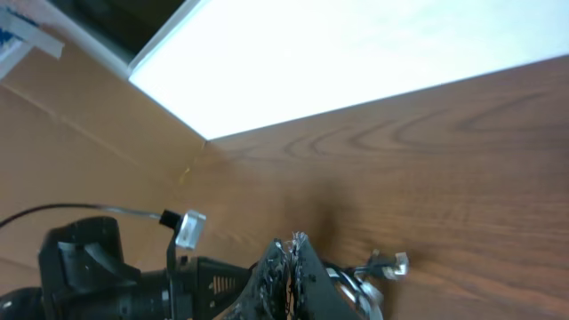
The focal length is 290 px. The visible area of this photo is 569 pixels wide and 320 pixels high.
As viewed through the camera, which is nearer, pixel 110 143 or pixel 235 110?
pixel 235 110

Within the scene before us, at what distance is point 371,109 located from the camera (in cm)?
59.9

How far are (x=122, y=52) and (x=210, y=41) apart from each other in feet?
1.510

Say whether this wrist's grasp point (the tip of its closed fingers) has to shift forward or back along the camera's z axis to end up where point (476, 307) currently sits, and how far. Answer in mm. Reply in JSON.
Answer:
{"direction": "forward", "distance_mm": 209}

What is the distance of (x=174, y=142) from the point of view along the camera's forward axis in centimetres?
107.7

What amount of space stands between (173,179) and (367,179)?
0.787m

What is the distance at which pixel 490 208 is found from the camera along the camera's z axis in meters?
0.349

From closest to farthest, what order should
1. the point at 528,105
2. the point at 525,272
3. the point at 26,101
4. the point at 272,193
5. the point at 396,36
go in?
the point at 525,272
the point at 528,105
the point at 396,36
the point at 272,193
the point at 26,101

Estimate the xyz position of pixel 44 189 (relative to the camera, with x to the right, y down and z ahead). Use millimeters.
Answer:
(-677, 89, 813)

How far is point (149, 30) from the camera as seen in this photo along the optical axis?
79.8cm

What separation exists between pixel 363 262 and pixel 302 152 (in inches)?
12.29

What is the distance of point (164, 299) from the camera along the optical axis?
1.015 ft

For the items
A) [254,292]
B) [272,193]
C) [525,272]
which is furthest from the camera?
[272,193]

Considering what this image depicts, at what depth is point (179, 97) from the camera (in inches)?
37.18

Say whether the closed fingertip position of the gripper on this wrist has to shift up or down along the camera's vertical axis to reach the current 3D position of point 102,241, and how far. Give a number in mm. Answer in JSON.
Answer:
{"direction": "down", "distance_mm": 48}

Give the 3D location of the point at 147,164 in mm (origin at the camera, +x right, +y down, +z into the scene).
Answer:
(-472, 22, 1007)

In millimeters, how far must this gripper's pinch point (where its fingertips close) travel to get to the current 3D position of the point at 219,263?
289

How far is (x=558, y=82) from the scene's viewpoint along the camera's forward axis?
37.8cm

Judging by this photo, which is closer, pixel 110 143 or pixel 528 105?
pixel 528 105

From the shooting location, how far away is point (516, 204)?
332 millimetres

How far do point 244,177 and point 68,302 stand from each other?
0.526 meters

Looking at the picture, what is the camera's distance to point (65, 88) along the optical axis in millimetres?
860

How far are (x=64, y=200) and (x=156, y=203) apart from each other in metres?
0.264

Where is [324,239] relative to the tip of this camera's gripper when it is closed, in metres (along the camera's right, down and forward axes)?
(0.072, 0.103, 0.396)

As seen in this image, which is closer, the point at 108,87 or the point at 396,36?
the point at 396,36

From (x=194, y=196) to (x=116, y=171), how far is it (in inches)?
10.74

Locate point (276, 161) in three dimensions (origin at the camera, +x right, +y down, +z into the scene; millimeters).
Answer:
(-15, 7, 730)
